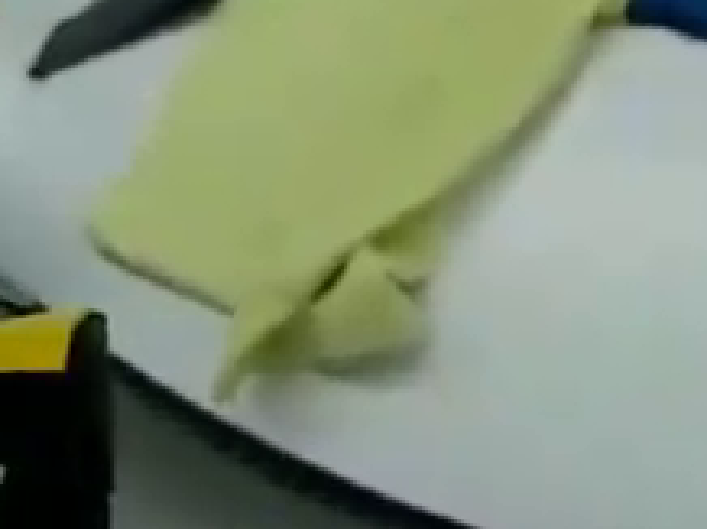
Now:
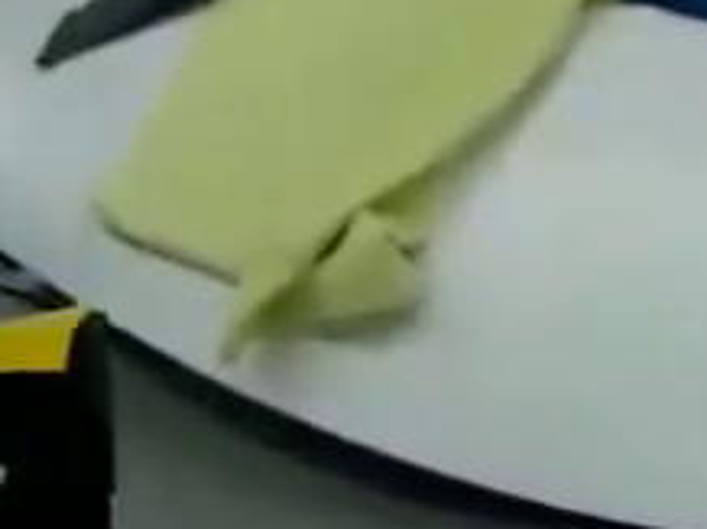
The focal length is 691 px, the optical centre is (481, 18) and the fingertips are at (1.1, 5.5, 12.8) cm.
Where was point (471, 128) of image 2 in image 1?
[475, 159]
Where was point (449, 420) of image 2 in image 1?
[450, 461]
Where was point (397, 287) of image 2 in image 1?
[397, 328]
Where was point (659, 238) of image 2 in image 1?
[670, 275]
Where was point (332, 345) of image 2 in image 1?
[331, 382]
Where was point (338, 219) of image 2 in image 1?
[336, 253]
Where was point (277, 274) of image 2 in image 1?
[273, 310]
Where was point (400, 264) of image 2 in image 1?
[400, 302]
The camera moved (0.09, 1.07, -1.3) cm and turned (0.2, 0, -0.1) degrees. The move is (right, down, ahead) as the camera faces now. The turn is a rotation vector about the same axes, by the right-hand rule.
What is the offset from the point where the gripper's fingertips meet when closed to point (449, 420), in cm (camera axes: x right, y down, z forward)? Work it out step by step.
Same point in image 1: (450, 461)
Lens distortion: too large to triangulate
Depth by eye ≈ 21.5 cm
Right of the camera ≈ -1.2 cm
Down from the camera ≈ 14.3 cm
Offset = (right, down, depth) − fingertips = (-1.2, 14.3, 21.5) − (1.1, 5.5, 12.8) = (-2.3, 8.8, 8.7) cm
Between the fingers? no
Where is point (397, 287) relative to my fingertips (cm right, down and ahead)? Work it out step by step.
Same point in image 1: (397, 328)
Lens distortion: too large to triangulate
Depth by eye ≈ 24.8 cm
Right of the camera ≈ -3.2 cm
Down from the camera ≈ 10.3 cm
Offset = (right, down, depth) − fingertips = (-3.2, 10.3, 24.8) − (1.1, 5.5, 12.8) = (-4.3, 4.8, 12.0) cm
Between the fingers? no
